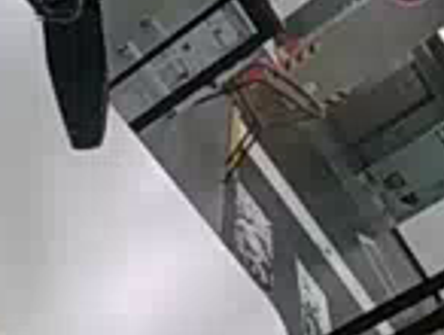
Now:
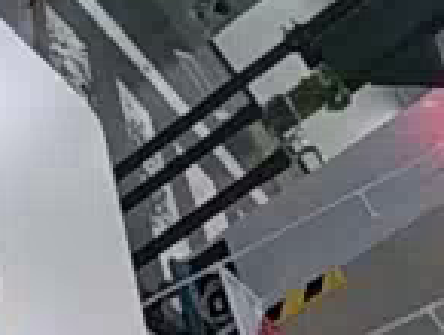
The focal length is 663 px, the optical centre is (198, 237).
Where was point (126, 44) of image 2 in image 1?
[310, 225]
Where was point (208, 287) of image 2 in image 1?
out of view
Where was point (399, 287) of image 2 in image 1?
out of view
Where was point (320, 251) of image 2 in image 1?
out of view
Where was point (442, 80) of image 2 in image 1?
out of view
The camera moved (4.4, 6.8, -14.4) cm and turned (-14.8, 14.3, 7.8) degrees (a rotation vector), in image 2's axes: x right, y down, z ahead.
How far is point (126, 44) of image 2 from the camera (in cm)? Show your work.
Same point in image 1: (310, 225)
Lens distortion: small
Without the rotation = (310, 225) rotated by (14.8, -14.3, -7.8) degrees = (129, 45)
Disparity in x = 129 - 126 = 3 px, too small to triangulate
Depth by eye ≈ 580.0 cm
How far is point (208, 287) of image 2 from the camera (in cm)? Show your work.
Same point in image 1: out of view, so can't triangulate
Depth by eye ≈ 286.3 cm
